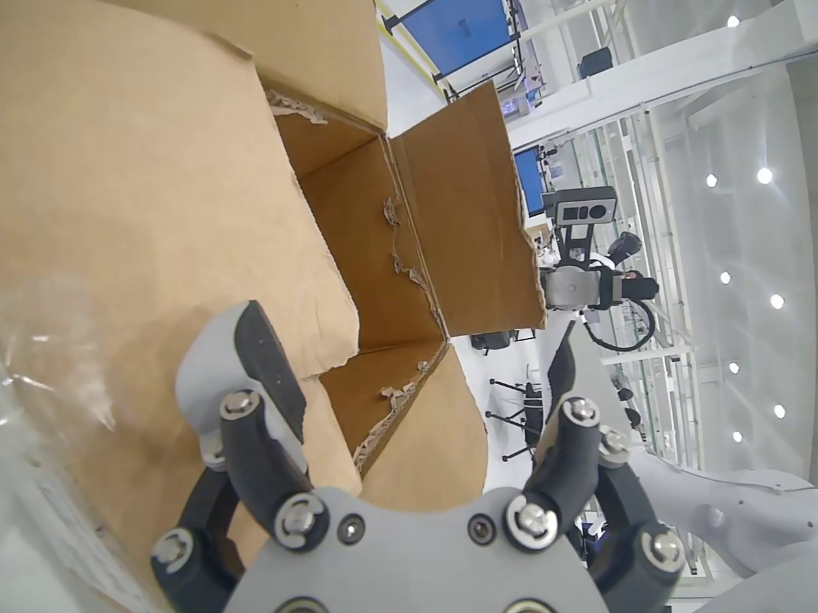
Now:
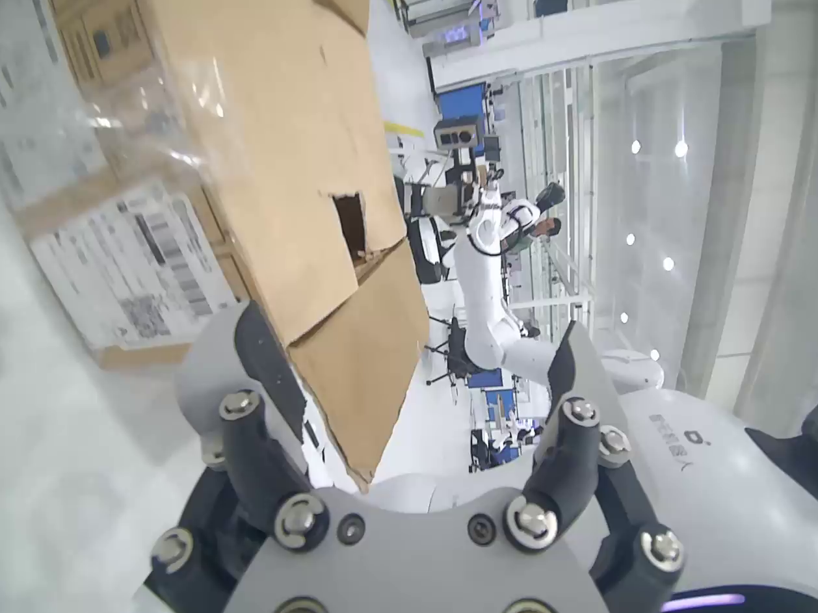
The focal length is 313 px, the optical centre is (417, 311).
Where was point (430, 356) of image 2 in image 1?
[503, 428]
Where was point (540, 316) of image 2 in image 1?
[630, 372]
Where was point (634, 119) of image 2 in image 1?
[707, 154]
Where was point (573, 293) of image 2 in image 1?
[666, 344]
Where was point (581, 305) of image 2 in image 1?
[679, 358]
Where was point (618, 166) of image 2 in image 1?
[695, 202]
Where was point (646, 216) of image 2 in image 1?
[738, 251]
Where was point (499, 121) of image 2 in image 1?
[557, 177]
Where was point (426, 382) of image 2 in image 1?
[502, 457]
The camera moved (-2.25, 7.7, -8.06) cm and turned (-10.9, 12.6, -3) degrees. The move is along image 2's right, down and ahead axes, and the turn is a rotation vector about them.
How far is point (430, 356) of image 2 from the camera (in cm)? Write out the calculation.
In image 1: (503, 428)
Lens distortion: small
Corrected for the turn = (503, 428) rotated by (10.9, -12.6, 3) degrees = (425, 363)
Disparity in y = 363 - 356 = 7 px, too small to triangulate
Depth by eye: about 372.3 cm
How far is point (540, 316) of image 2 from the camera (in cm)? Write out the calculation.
In image 1: (630, 372)
Lens distortion: small
Corrected for the turn = (630, 372) rotated by (10.9, -12.6, 3) degrees = (537, 316)
Disparity in x = 537 - 540 = -3 px, too small to triangulate
Depth by eye: about 784.9 cm
